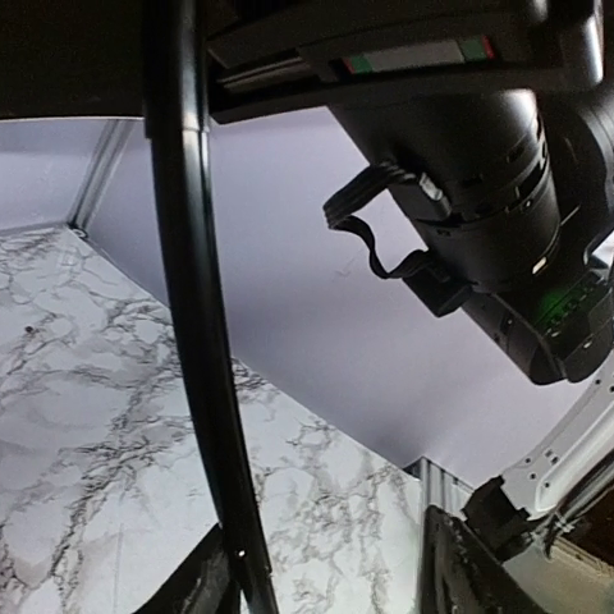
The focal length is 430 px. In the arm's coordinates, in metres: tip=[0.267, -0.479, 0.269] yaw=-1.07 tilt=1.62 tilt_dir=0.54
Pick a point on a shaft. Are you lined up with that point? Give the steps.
Shaft: at (205, 358)
Going straight down, the gripper lands: below the picture
Offset right in the picture ~ -0.047 m
Offset up in the picture ~ -0.011 m (measured parallel to the ground, though from here the point appears above the landing spot)
Picture right, in the arm's axes = (cos(yaw), sin(yaw)) = (cos(-1.07), sin(-1.07)) = (0.480, -0.877)
Picture up, in the arm's axes = (-sin(yaw), cos(yaw)) = (0.877, 0.480)
Move = offset right * picture right + offset up * picture up = -0.047 * (0.480, -0.877) + (-0.011) * (0.877, 0.480) = (-0.032, 0.036) m
Goal = tip + move = (0.267, -0.479) + (-0.032, 0.036) = (0.235, -0.443) m
Distance to move = sqrt((-0.032)**2 + 0.036**2) = 0.048 m
Lined up (within 0.02 m)? 0.048 >= 0.02, so no
